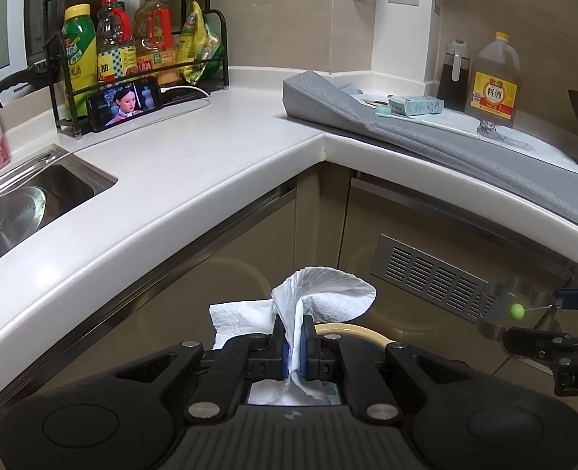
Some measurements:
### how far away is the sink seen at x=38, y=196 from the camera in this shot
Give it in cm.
That's 30.0 cm.

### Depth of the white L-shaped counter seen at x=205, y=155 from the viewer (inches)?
The camera is 12.9 in from the white L-shaped counter seen at x=205, y=155.

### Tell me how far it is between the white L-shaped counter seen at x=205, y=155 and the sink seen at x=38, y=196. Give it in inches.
Approximately 9.5 in.

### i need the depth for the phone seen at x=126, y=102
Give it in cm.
The depth is 49.1 cm.

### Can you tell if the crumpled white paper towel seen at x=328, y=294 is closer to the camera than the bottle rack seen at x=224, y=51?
Yes.

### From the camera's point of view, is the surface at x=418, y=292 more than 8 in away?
Yes.

